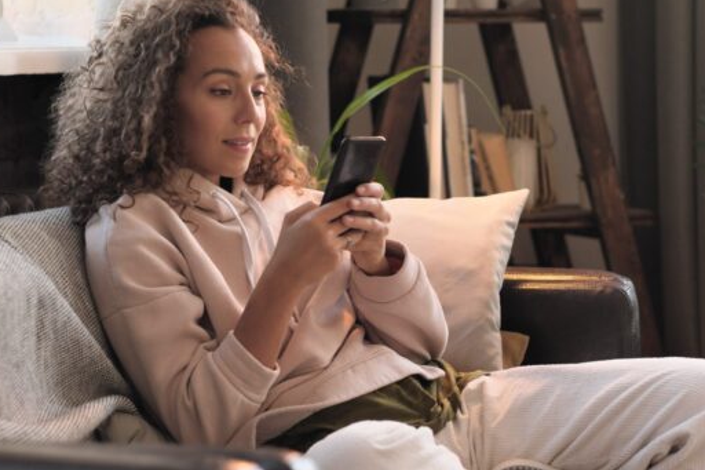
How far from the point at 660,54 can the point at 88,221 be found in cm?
196

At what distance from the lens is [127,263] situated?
76.5 inches

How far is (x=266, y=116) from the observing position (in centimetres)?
228

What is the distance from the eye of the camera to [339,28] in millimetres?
3658

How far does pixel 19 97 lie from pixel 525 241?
1.66m

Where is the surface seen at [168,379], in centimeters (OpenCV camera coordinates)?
(-23, 18, 190)

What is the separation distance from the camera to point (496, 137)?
3.41m

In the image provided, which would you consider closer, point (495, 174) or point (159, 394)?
point (159, 394)

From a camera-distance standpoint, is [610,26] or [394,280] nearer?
[394,280]

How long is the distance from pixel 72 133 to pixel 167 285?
1.22ft

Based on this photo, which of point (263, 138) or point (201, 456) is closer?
point (201, 456)

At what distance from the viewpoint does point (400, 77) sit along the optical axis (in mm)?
2723

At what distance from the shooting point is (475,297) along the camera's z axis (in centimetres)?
233

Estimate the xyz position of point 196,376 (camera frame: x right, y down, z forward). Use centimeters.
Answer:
(-19, 18, 188)

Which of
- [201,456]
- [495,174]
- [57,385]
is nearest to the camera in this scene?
[201,456]

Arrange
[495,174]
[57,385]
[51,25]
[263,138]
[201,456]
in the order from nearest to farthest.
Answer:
[201,456]
[57,385]
[263,138]
[51,25]
[495,174]

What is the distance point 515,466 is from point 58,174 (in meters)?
0.76

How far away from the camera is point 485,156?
3.42 meters

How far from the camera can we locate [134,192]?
2.05 m

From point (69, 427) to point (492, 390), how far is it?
25.5 inches

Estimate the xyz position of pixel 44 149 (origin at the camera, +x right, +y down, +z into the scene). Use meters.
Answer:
(-0.55, -0.15, 2.69)

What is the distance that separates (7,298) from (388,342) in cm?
61

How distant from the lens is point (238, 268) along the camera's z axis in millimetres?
2067
